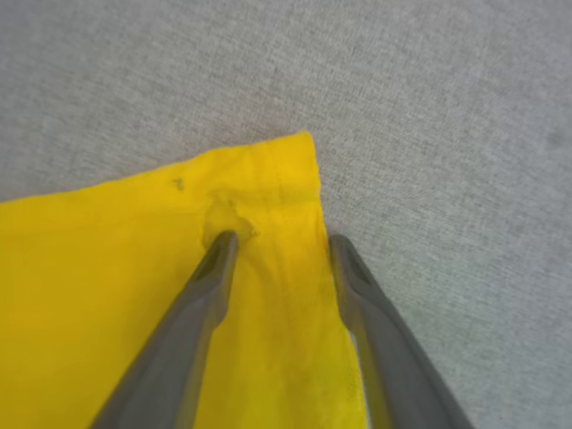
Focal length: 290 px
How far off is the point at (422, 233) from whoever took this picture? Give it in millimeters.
around 106 millimeters

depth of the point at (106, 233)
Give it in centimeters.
around 9.4 centimeters

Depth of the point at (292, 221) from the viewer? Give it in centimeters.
around 10.1 centimeters

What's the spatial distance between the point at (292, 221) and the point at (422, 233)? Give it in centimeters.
around 4.6 centimeters

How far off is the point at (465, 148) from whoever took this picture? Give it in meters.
around 0.108 meters

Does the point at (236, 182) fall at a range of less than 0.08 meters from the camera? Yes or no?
no

